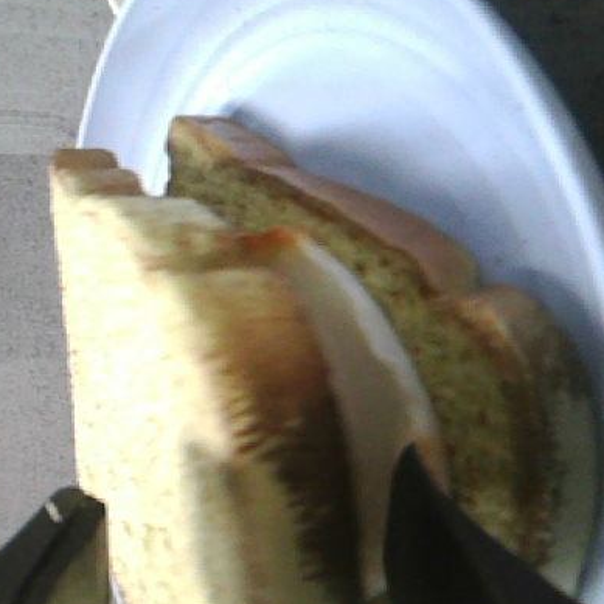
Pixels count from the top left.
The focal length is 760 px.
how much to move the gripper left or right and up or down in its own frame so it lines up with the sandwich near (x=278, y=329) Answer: Go 0.5 centimetres right and 2.7 centimetres up.
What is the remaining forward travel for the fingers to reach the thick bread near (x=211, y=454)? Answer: Around 0.9 centimetres to go.
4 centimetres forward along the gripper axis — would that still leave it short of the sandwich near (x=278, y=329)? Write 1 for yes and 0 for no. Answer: 0
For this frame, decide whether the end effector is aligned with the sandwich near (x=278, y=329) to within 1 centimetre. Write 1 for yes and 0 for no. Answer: 0
